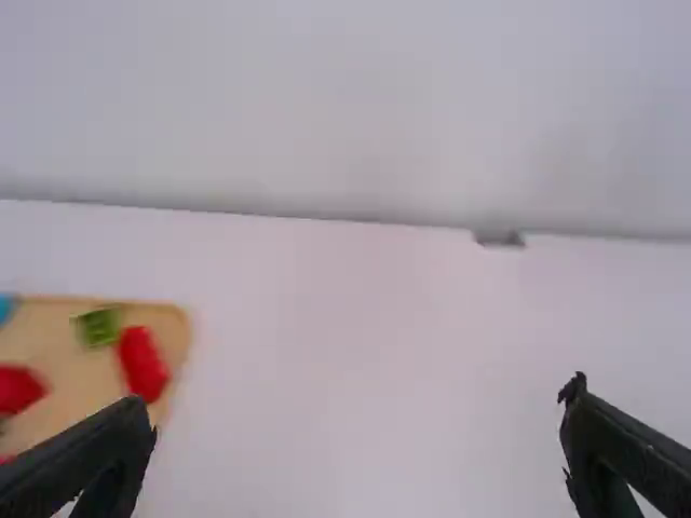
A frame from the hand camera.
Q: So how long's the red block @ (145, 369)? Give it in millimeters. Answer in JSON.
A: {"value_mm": 68}
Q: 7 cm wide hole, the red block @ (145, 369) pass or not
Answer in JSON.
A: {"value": true}
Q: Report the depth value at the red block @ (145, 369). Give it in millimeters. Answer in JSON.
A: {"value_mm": 352}
